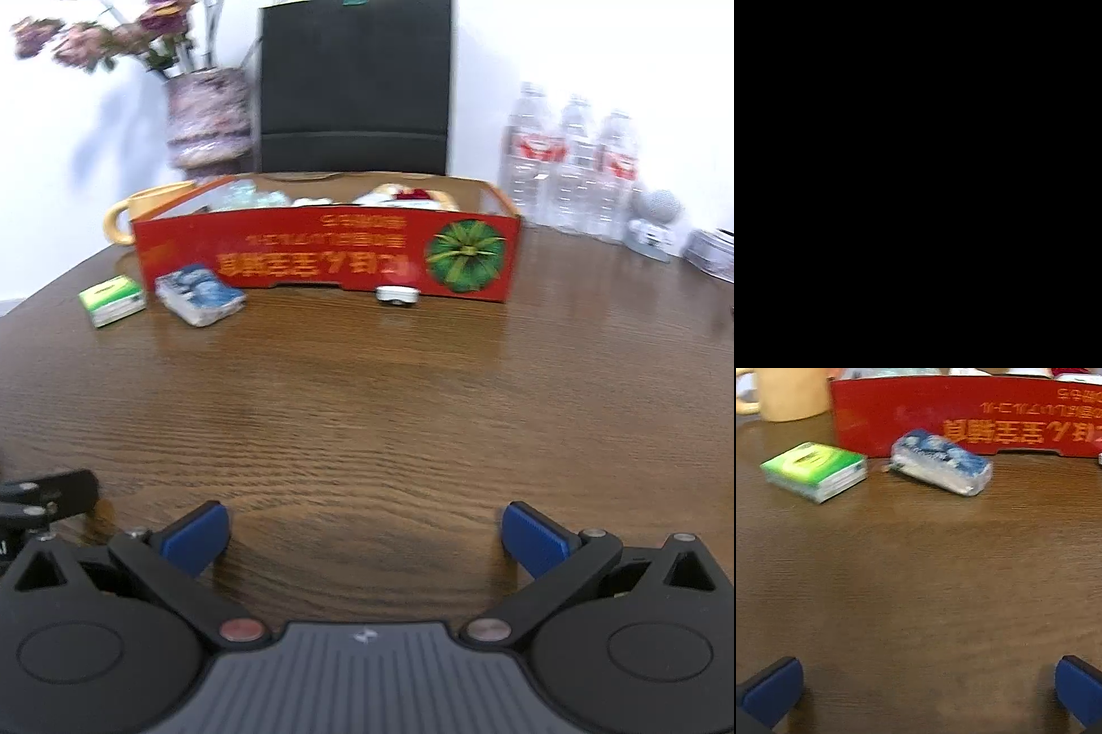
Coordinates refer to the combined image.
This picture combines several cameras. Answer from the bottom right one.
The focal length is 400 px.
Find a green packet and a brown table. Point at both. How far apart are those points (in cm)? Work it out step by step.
Green packet: pixel (815, 469), depth ≈ 26.1 cm
Brown table: pixel (935, 565), depth ≈ 21.1 cm
Gap in the image plane ≈ 10.4 cm
Depth gap = 26.1 - 21.1 = 5.0 cm
Total distance = √(gap in the image plane² + depth gap²) = √(10.4² + 5.0²) = 11.5 cm
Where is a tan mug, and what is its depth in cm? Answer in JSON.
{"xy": [785, 381], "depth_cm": 37.6}
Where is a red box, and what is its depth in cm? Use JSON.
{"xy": [1009, 421], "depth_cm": 30.1}
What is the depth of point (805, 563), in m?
0.212
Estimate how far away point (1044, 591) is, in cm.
19.4
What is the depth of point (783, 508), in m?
0.258
